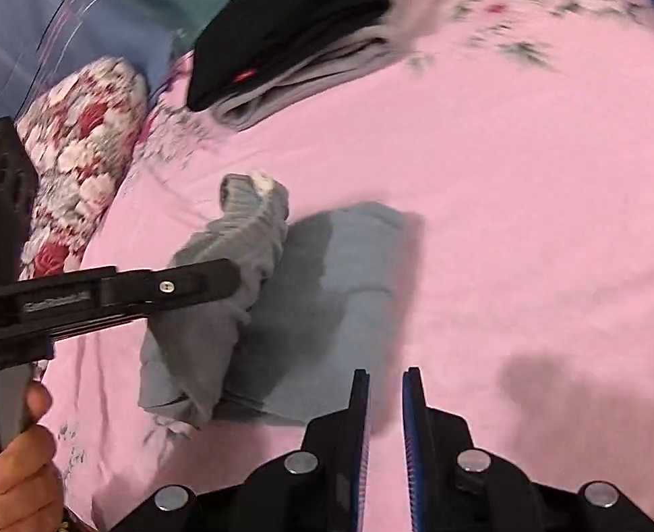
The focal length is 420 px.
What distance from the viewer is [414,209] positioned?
0.904ft

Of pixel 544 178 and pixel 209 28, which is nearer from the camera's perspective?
pixel 544 178

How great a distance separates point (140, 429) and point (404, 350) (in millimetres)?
241

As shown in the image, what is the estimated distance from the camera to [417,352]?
217mm

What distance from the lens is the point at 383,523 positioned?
165 mm

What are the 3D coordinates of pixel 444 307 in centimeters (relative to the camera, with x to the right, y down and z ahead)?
(6.5, 2.3, 22.3)

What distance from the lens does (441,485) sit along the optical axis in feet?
0.243

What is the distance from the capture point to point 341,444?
3.42 inches

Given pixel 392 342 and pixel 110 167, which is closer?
pixel 392 342

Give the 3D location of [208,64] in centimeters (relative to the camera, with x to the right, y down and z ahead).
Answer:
(-14.3, -22.9, 42.6)

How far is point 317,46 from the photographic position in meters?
0.378

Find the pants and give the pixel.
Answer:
[317,310]

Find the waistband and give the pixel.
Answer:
(251,222)

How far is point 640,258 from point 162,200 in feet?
1.780

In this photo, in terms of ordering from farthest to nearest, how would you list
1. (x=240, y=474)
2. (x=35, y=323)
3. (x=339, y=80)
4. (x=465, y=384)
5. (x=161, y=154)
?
(x=161, y=154)
(x=339, y=80)
(x=240, y=474)
(x=465, y=384)
(x=35, y=323)

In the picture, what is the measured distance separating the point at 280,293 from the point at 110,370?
0.900 feet

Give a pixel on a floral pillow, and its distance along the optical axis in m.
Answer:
(75, 155), 0.638 m

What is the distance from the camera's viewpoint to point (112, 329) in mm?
442

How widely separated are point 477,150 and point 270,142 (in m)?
0.244

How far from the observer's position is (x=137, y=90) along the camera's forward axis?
28.43 inches
